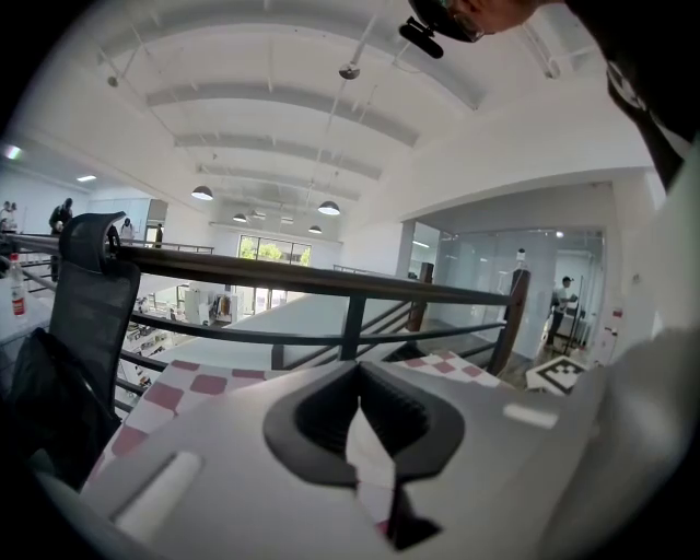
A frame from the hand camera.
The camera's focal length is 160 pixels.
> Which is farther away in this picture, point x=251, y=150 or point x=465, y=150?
point x=251, y=150
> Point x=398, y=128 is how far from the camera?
2.32 m
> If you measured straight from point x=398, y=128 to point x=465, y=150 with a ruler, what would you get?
1.44 m
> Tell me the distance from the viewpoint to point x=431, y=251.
4.00 m
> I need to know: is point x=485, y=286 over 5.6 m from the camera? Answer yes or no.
no
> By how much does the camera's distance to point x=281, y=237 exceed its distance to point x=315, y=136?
2.48 m
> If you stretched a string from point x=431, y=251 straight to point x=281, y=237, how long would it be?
4.54 m
